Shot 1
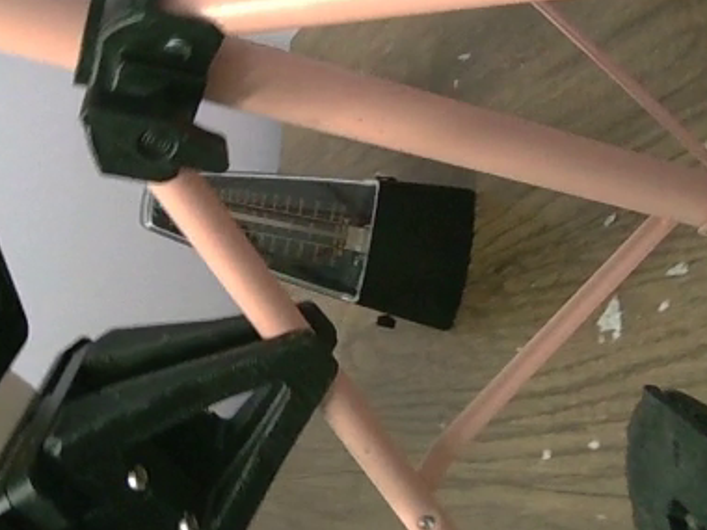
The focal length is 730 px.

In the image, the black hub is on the left.
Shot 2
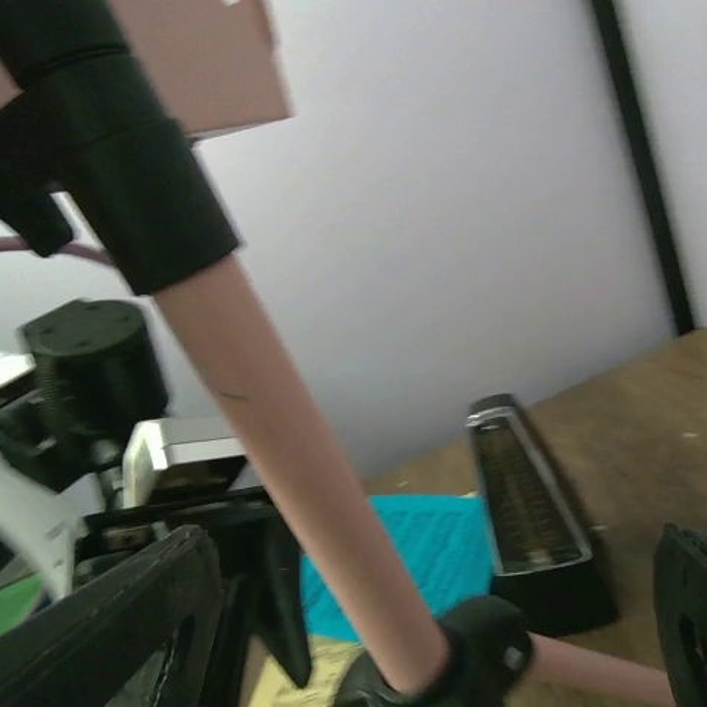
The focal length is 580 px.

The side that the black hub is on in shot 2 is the right.
